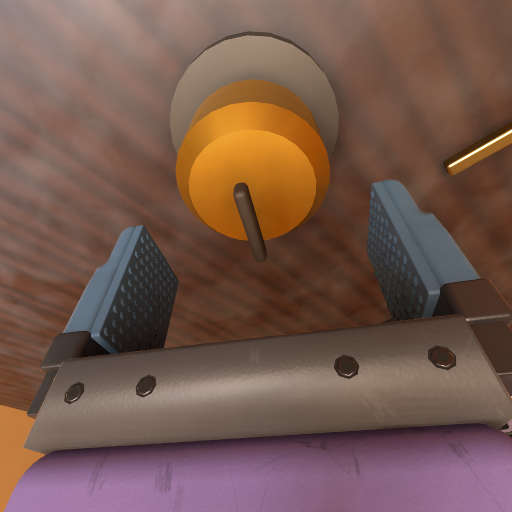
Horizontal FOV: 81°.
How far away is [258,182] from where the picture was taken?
0.407 ft

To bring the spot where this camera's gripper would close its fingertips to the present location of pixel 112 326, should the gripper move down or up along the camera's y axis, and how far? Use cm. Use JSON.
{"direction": "down", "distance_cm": 3.0}

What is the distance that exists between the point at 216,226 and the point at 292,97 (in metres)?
0.065

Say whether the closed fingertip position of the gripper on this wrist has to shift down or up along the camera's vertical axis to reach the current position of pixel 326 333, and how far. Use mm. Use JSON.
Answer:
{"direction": "down", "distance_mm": 24}

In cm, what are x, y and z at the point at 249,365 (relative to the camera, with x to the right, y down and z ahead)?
(-0.1, 2.3, 6.4)

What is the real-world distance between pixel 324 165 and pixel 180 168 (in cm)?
6.0

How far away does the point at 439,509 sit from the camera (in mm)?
42

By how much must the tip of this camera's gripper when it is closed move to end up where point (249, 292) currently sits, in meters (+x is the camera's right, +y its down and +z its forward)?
(-0.008, 0.042, 0.154)

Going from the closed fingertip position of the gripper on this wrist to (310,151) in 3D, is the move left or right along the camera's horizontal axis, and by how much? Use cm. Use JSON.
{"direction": "right", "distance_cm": 1.9}

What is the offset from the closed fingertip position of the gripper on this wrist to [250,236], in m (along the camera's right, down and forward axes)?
(-0.004, 0.000, -0.021)

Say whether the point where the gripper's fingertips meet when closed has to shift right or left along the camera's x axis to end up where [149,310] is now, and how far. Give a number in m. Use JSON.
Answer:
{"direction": "left", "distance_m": 0.044}

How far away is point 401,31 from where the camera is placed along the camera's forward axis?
145 mm

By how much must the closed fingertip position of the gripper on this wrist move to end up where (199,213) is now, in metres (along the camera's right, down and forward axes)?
(-0.028, -0.012, 0.004)

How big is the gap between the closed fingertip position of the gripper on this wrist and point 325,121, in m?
0.081

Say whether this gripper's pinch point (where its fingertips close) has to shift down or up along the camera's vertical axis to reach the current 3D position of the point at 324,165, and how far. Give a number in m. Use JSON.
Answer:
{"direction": "up", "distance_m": 0.030}

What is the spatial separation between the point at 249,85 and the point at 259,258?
0.238ft

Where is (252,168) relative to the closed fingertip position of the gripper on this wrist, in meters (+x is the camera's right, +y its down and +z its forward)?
(-0.004, -0.027, -0.012)

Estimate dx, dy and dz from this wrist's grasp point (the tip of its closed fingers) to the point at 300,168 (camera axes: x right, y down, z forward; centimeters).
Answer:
(1.6, -2.7, -1.2)

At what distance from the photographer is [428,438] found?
49 mm

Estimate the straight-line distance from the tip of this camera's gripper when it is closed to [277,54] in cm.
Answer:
8.9
